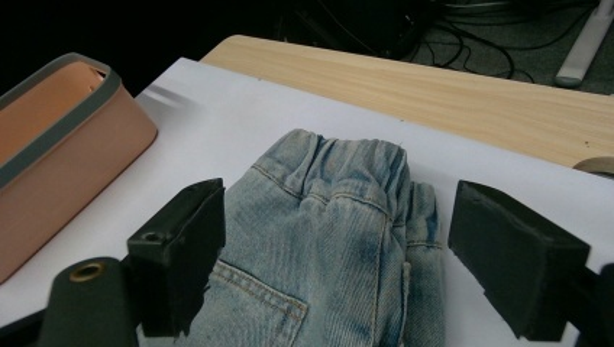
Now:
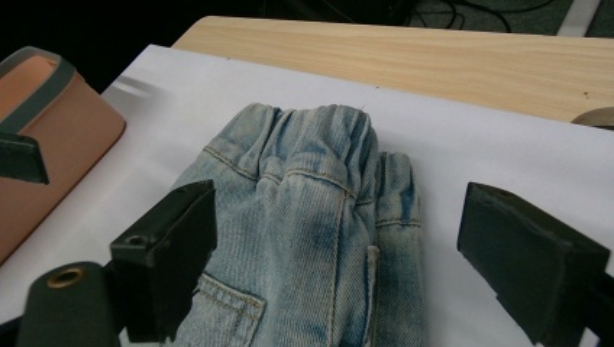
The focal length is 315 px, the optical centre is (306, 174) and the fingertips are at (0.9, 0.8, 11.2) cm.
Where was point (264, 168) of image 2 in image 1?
[309, 188]
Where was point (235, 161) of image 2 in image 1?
[281, 179]
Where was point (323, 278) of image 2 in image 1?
[367, 287]
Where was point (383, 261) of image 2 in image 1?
[410, 276]
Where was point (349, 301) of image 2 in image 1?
[389, 307]
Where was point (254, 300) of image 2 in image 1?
[298, 302]
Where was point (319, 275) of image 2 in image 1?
[364, 284]
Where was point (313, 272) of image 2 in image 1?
[359, 281]
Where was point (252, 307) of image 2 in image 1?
[297, 308]
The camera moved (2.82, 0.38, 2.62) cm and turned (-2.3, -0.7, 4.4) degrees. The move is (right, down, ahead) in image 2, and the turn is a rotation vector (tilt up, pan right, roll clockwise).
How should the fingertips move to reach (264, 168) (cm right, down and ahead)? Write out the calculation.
Same point in image 1: (309, 188)
Lens distortion: small
Without the rotation = (309, 188) rotated by (2.3, 0.7, -4.4) degrees = (313, 175)
Parallax in x = 313 − 264 = 49 px
Pixels from centre = 313 − 306 = 7 px
Depth = (focal length × move right − pixels from centre × move ahead) ÷ parallax = (315 × 2.82 − 7 × 2.62) ÷ 49 = (888.3 − 18.34) ÷ 49 = 869.96 ÷ 49 = 17.8 cm
Right of the camera = (x − centre x) × depth ÷ focal length = (264 − 306) × 17.8 ÷ 315 = -2.4 cm
Down from the camera = (y − centre y) × depth ÷ focal length = (168 − 174) × 17.8 ÷ 315 = -0.3 cm
Offset = (right, down, depth) − fingertips = (-2.4, -0.3, 17.8) − (0.9, 0.8, 11.2) = (-3.3, -1.1, 6.6) cm
Between the fingers? no
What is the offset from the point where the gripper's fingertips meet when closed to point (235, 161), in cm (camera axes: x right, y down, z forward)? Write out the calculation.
Same point in image 1: (281, 179)
Lens distortion: small
Without the rotation = (281, 179) rotated by (2.3, 0.7, -4.4) degrees = (285, 168)
Parallax in x = 285 − 235 = 50 px
Pixels from centre = 285 − 306 = -21 px
Depth = (focal length × move right − pixels from centre × move ahead) ÷ parallax = (315 × 2.82 − (-21) × 2.62) ÷ 50 = (888.3 − (-55.02)) ÷ 50 = 943.32 ÷ 50 = 18.9 cm
Right of the camera = (x − centre x) × depth ÷ focal length = (235 − 306) × 18.9 ÷ 315 = -4.3 cm
Down from the camera = (y − centre y) × depth ÷ focal length = (161 − 174) × 18.9 ÷ 315 = -0.8 cm
Offset = (right, down, depth) − fingertips = (-4.3, -0.8, 18.9) − (0.9, 0.8, 11.2) = (-5.2, -1.6, 7.7) cm
Between the fingers? no
